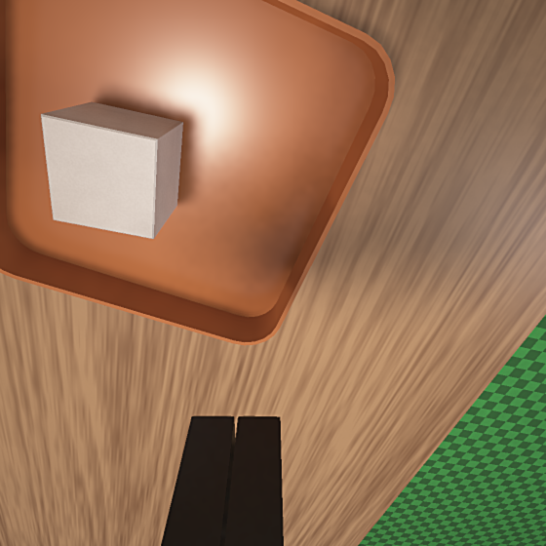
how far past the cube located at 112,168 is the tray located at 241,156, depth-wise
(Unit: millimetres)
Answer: 36 mm.
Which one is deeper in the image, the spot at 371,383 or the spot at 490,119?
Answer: The spot at 371,383.
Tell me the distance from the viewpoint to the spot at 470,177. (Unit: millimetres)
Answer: 172 mm.
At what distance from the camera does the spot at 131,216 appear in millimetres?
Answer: 140 mm.
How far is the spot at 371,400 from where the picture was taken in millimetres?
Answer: 254 mm.
